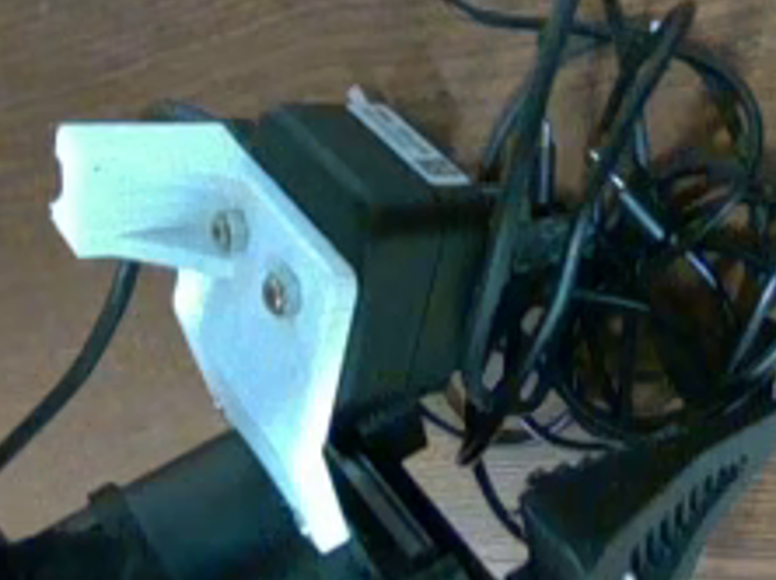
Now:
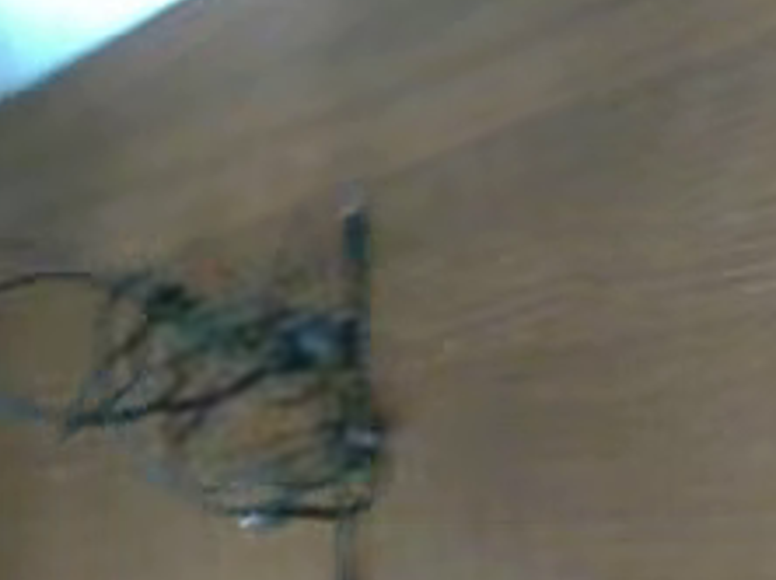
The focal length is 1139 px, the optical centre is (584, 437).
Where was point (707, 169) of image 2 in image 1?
out of view
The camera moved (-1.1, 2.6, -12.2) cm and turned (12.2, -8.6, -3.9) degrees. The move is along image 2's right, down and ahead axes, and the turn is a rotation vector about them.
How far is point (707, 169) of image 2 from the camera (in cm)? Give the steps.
In image 1: out of view, so can't triangulate
Estimated depth ≈ 46.0 cm
